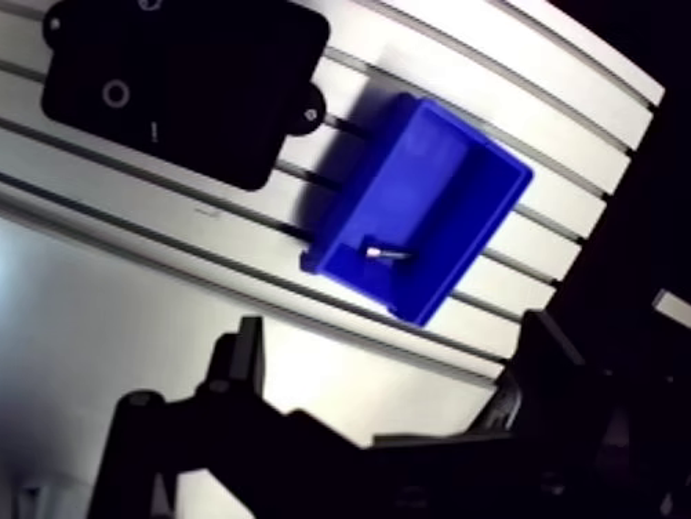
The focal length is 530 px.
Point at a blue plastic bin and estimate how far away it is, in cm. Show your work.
Location: (437, 184)
Endpoints: (350, 175), (482, 251)
Size in the image = sqrt((482 - 350)**2 + (251 - 175)**2) = 152 px
Real size ~ 11.5 cm
Distance = focal length * real size / size in the image = 530 * 11.5 / 152 = 40.1 cm
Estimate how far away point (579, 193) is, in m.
0.436
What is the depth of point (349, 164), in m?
0.427
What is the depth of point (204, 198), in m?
0.443
